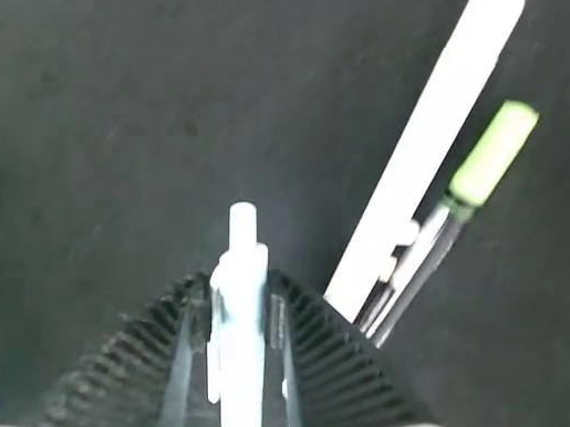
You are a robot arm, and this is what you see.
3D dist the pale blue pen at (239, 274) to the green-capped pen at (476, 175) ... 0.067 m
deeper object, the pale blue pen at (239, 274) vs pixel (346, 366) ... The pale blue pen at (239, 274)
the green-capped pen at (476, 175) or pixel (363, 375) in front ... Pixel (363, 375)
